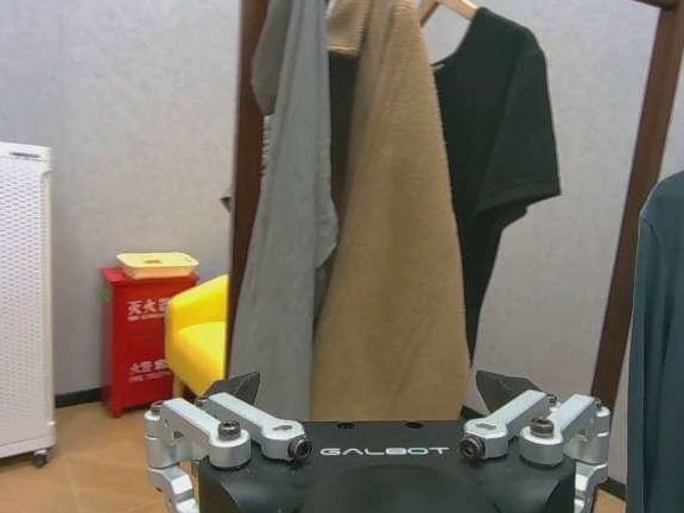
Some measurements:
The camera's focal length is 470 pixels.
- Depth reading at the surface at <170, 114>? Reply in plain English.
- The camera sees the surface at <170, 114> at a depth of 2.07 m.
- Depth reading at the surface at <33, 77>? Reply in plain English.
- The camera sees the surface at <33, 77> at a depth of 1.75 m.
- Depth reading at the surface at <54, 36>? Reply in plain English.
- The camera sees the surface at <54, 36> at a depth of 1.76 m.
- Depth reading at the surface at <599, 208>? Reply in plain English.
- The camera sees the surface at <599, 208> at a depth of 1.61 m.
